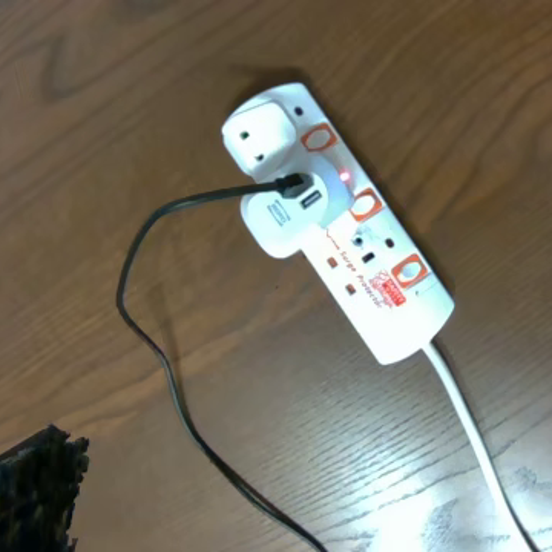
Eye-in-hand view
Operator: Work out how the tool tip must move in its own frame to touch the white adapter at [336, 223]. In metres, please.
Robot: right: 0.021 / down: 0.038 / forward: 0.251
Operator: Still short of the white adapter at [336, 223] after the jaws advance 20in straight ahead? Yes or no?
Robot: no
